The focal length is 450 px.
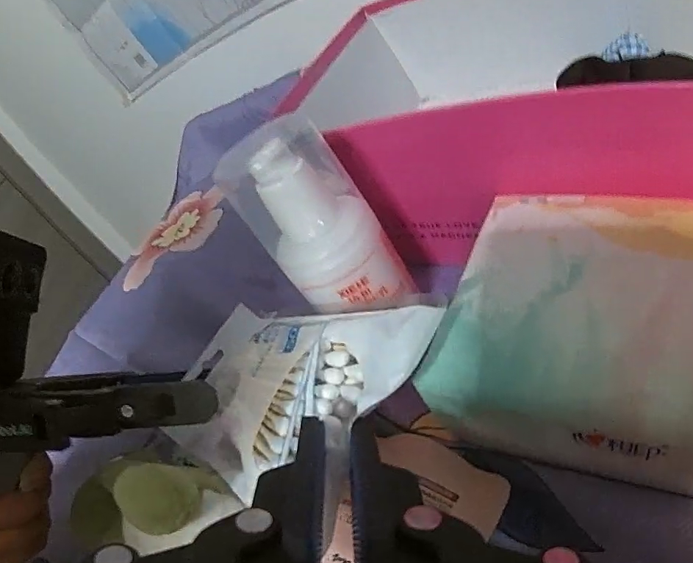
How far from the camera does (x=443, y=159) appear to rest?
172mm

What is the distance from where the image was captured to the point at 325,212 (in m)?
0.169

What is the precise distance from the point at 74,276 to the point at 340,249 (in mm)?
1429

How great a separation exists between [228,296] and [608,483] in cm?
27.8

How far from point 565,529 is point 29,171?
5.105 ft

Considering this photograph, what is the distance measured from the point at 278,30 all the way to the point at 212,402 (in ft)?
1.374

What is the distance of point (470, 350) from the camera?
0.128 metres

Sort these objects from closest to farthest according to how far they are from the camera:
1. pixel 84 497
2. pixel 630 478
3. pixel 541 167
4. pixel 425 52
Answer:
pixel 630 478 → pixel 541 167 → pixel 84 497 → pixel 425 52

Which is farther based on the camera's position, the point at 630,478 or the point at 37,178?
the point at 37,178

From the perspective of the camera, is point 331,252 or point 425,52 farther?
point 425,52

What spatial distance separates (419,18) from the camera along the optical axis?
0.290m

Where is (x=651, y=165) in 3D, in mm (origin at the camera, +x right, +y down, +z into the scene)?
(101, -41, 122)

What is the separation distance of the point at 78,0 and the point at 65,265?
0.979 meters

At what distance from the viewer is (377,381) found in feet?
0.455

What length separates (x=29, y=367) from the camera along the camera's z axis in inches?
45.19

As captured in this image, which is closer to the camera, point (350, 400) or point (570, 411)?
point (570, 411)

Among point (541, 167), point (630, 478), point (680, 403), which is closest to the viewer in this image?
point (680, 403)

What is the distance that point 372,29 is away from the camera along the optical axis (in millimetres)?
306

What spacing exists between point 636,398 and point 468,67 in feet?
0.949

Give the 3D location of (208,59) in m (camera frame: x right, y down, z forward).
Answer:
(-0.180, -0.298, 0.530)

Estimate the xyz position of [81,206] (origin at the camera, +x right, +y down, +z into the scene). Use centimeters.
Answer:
(-86.8, -26.4, 129.4)

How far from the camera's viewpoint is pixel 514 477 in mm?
134

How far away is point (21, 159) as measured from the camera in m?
1.126
